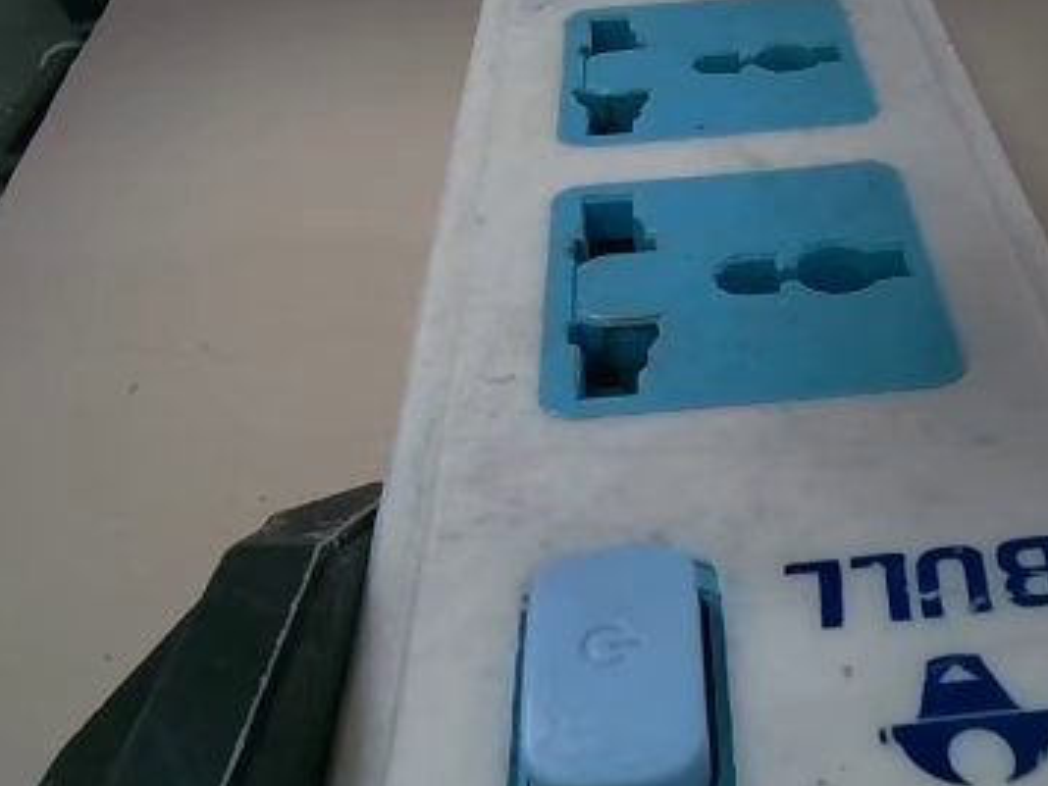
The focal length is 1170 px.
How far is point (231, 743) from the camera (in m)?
0.062
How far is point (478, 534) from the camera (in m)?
0.076
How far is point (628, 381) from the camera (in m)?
0.089
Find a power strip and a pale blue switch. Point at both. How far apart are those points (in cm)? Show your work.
Power strip: pixel (775, 498), depth ≈ 7.6 cm
Pale blue switch: pixel (610, 699), depth ≈ 6.4 cm
Difference across the image ≈ 1.4 cm
Depth difference = 7.6 − 6.4 = 1.2 cm
Total distance = √(difference across the image² + depth difference²) = √(1.4² + 1.2²) = 1.8 cm
